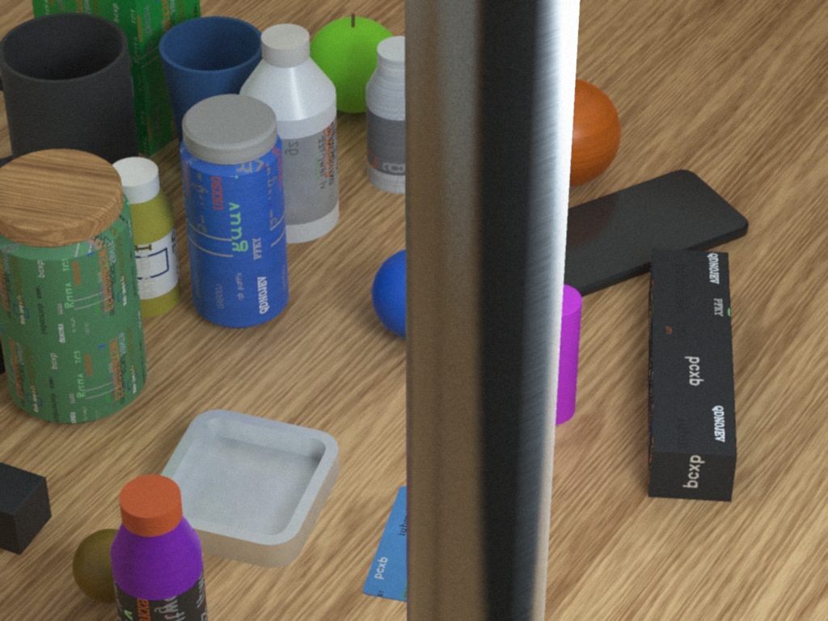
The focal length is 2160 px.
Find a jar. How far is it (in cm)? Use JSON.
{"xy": [69, 288], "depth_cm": 120.3}
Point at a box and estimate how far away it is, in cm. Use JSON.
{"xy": [690, 377], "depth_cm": 125.1}
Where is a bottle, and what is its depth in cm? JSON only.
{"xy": [157, 555], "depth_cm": 105.6}
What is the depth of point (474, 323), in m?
0.611
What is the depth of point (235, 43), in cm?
143.7
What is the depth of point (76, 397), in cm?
125.4
